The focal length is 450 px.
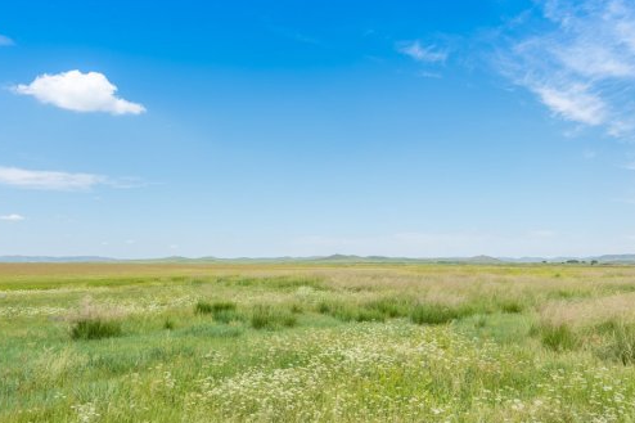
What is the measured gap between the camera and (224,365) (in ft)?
26.3

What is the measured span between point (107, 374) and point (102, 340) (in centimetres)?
446

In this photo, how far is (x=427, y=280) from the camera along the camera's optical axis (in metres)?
28.6

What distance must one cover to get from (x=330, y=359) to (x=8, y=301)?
23182 mm

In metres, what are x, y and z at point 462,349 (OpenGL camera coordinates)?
(2.86, -2.73, -8.74)

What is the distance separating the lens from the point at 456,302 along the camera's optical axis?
685 inches

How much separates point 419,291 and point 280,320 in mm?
9861

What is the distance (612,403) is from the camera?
535 cm

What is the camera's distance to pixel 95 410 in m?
4.70

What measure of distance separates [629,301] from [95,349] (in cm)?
1486

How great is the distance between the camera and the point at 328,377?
22.9 feet

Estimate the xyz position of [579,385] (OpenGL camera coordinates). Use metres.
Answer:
(3.61, -2.40, -6.04)

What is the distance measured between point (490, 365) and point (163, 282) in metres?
42.8

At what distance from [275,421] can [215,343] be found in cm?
544

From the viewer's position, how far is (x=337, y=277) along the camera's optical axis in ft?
124

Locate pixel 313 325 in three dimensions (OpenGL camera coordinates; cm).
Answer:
(-12, -350, -1368)

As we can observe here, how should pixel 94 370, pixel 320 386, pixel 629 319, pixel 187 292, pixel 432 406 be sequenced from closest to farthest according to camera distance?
1. pixel 432 406
2. pixel 320 386
3. pixel 94 370
4. pixel 629 319
5. pixel 187 292

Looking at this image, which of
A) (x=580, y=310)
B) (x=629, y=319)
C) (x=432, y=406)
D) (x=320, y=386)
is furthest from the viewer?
(x=580, y=310)

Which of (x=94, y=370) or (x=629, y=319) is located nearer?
(x=94, y=370)

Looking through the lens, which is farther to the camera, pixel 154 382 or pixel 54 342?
pixel 54 342

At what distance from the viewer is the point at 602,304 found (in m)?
13.0

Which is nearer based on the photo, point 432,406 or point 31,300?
point 432,406

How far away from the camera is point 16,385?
683 cm
